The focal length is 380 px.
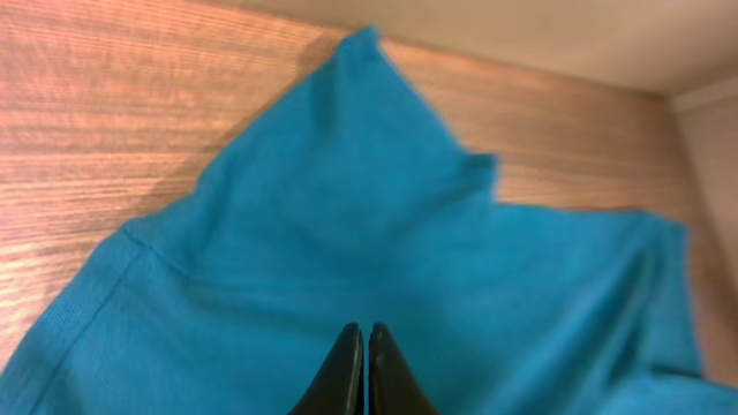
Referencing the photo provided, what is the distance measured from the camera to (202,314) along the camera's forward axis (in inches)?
7.23

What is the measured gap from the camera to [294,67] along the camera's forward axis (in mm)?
247

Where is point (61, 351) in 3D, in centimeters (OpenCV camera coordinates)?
(-12.7, 5.9, 15.3)

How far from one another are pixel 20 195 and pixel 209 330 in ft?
0.326

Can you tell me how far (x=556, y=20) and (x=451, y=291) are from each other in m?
0.252

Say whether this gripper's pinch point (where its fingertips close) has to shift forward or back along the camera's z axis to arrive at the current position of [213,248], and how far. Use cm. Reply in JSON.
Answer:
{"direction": "forward", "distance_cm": 9.8}

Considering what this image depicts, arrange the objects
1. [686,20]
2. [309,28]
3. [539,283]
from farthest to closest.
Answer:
1. [686,20]
2. [539,283]
3. [309,28]

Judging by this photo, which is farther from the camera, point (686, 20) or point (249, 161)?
point (686, 20)

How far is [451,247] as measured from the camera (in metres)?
0.285

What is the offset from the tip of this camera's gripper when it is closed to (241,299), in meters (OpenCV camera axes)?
(-0.066, 0.014, 0.100)

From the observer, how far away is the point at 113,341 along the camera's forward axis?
16.2 cm

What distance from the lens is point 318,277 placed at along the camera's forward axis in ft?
0.725

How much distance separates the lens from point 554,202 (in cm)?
37.6

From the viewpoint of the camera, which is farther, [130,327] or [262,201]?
[262,201]

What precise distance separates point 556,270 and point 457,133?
0.531 ft

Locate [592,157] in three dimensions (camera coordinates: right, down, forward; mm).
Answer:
(266, -61, 444)

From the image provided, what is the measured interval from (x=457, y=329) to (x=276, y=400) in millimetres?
136

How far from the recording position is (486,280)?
11.69 inches

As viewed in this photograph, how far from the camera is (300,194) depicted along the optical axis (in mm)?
227

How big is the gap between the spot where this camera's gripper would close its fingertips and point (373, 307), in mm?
143

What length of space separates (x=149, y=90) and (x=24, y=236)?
0.089 metres

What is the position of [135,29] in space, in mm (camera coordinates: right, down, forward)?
(-125, -96, 198)

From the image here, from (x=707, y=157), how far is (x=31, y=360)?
2.773 ft

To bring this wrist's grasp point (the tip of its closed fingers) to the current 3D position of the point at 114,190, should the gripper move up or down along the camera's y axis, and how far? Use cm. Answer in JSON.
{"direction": "up", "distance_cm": 4.2}

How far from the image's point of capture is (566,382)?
319 millimetres

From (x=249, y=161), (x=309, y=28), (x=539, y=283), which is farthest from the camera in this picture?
(x=539, y=283)

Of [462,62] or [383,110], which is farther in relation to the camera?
[462,62]
